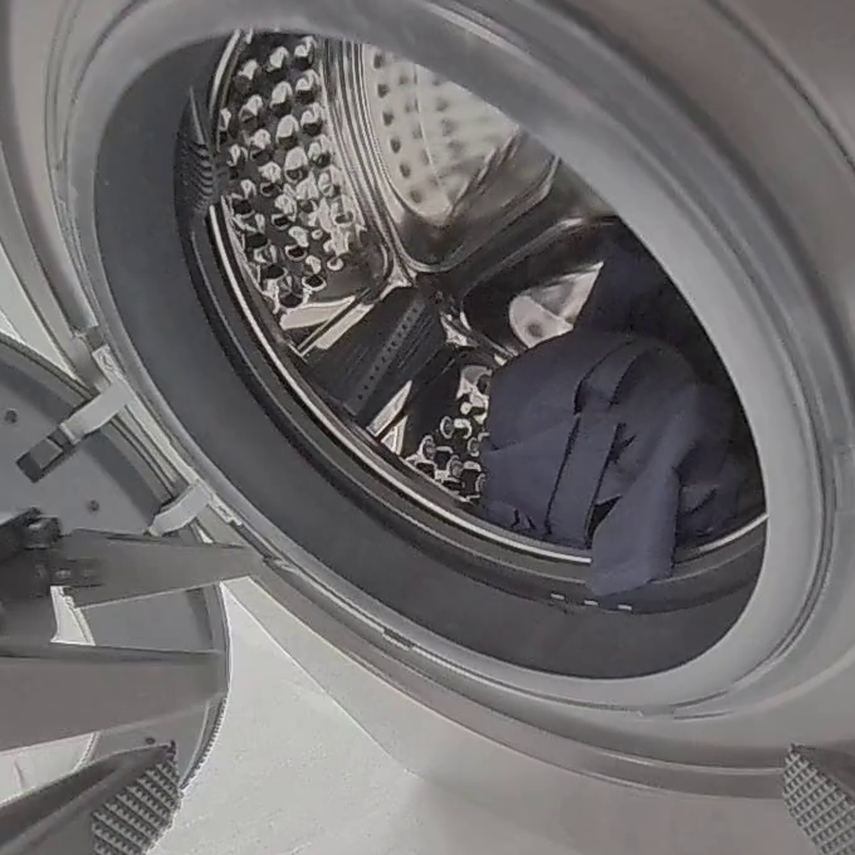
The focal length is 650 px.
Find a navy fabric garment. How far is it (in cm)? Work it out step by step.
Pixel: (609, 449)
Edge pixels: (549, 541), (681, 353)
Size in the image = √((681 − 549)² + (541 − 353)²) = 230 px
True size ≈ 13.1 cm
Depth = focal length × true size ÷ size in the image = 650 × 13.1 ÷ 230 = 37.0 cm
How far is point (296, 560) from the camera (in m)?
0.35
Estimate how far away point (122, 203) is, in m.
0.23
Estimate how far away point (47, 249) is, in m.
0.29
